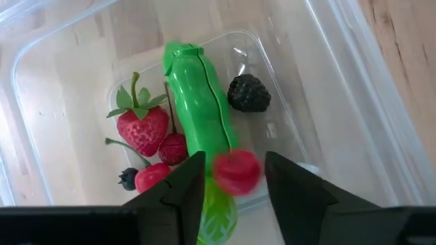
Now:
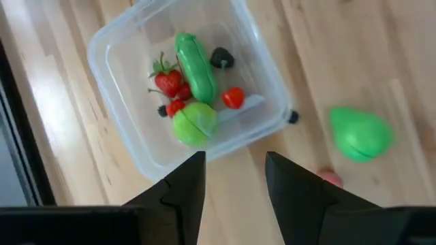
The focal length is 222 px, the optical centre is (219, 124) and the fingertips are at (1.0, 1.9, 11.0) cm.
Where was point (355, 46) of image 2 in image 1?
out of view
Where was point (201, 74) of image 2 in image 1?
[208, 119]
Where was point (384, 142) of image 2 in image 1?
out of view
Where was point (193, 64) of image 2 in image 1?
[195, 101]
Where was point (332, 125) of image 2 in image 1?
out of view
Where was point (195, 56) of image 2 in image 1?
[200, 86]
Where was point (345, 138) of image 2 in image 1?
out of view
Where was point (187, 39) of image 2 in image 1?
[188, 54]
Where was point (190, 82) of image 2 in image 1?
[186, 131]
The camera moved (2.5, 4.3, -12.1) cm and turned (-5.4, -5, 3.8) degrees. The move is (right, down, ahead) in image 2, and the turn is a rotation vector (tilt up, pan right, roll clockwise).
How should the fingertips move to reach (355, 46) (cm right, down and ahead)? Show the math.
Same point in image 1: out of view, so can't triangulate
Depth by eye ≈ 23.1 cm
Right of the camera ≈ 14.4 cm
Down from the camera ≈ -8.2 cm
From the fingertips = (right, down, depth) - fingertips = (14.4, -8.2, 23.1) - (1.0, 1.9, 11.0) = (13.4, -10.1, 12.1) cm
Would the fingertips close on that exact spot? no
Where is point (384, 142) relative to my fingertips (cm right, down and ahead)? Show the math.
Same point in image 1: out of view, so can't triangulate
Depth by eye ≈ 20.2 cm
Right of the camera ≈ 15.2 cm
Down from the camera ≈ 1.7 cm
From the fingertips = (right, down, depth) - fingertips = (15.2, 1.7, 20.2) - (1.0, 1.9, 11.0) = (14.2, -0.2, 9.2) cm
Would the fingertips close on that exact spot? no
